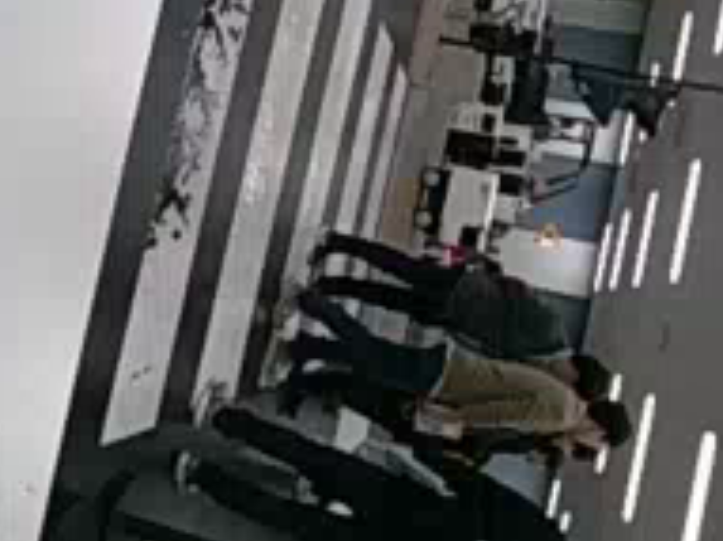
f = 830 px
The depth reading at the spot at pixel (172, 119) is 2.5 metres.
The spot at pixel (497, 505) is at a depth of 3.2 metres.
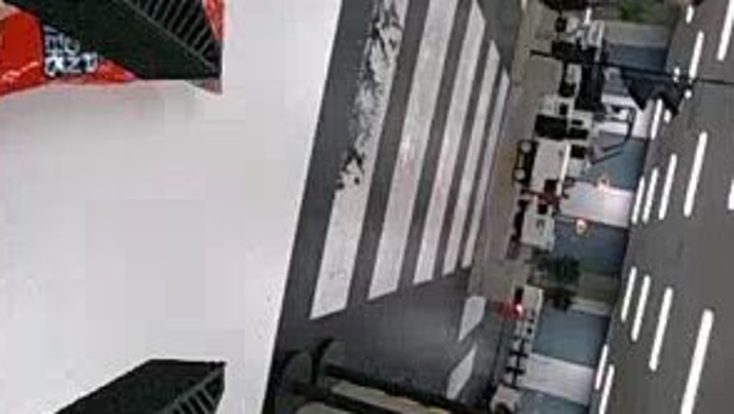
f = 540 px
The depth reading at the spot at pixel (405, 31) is 2.9 metres.
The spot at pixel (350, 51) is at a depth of 2.4 metres.
